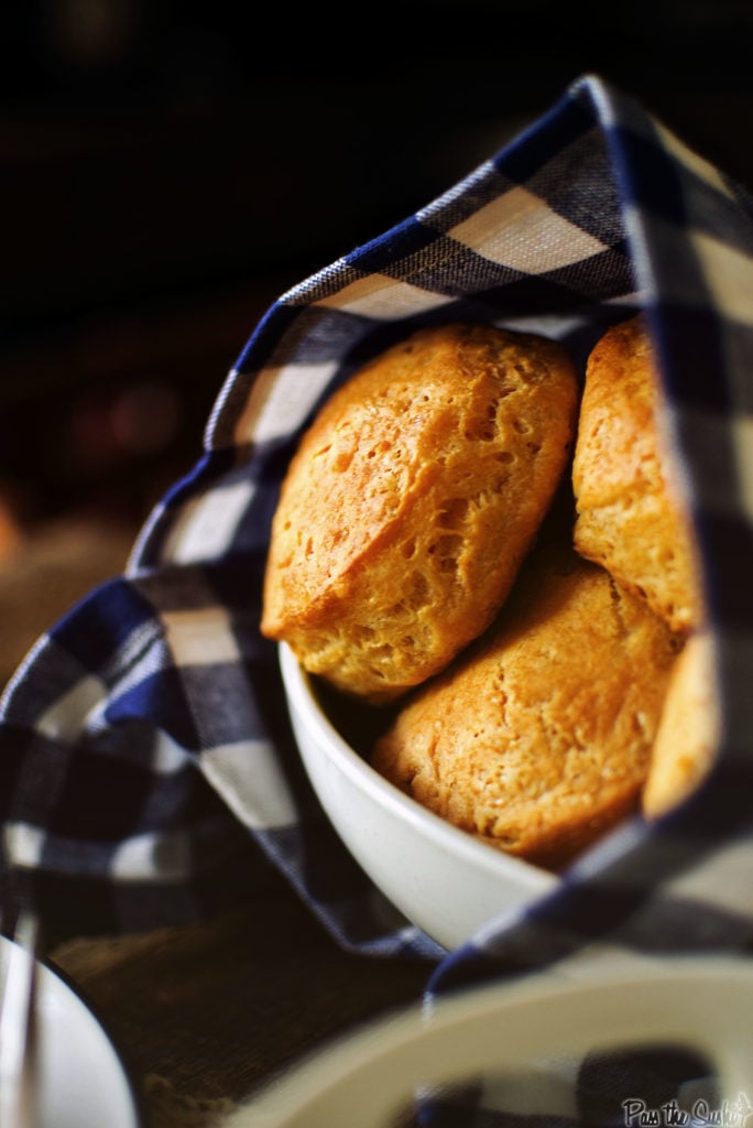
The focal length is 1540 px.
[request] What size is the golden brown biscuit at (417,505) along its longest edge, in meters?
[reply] 0.066 meters
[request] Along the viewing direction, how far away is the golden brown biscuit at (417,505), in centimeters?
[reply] 25.4 centimeters
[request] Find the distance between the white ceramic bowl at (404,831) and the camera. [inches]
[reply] 9.6 inches
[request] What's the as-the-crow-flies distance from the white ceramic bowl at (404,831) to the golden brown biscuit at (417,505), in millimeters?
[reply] 53 millimeters
